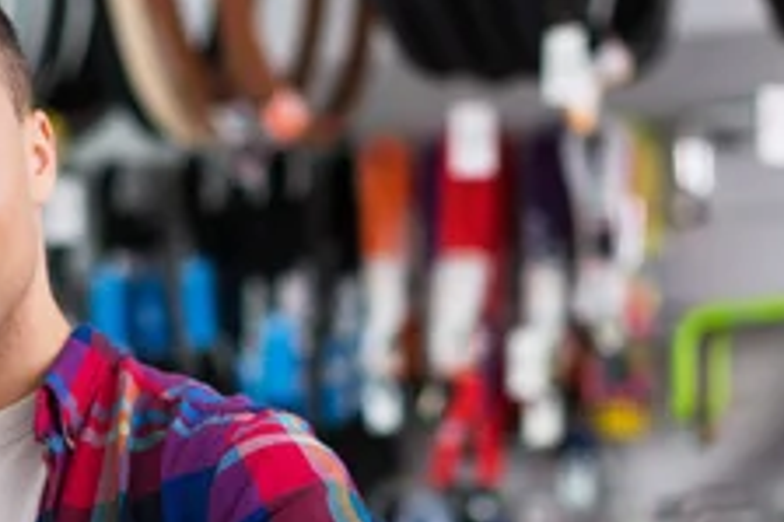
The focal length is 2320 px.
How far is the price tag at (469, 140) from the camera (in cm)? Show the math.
Edge pixels: (472, 99), (472, 181)
Real size: about 16.1 cm
Apparent size = 181 - 99 = 82 px
Distance from the camera = focal length * real size / apparent size = 2320 * 16.1 / 82 = 455.5 cm
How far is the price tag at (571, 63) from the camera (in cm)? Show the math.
Edge pixels: (571, 21), (571, 115)
Real size: about 16.9 cm
Apparent size = 115 - 21 = 94 px
Distance from the camera = focal length * real size / apparent size = 2320 * 16.9 / 94 = 417.1 cm
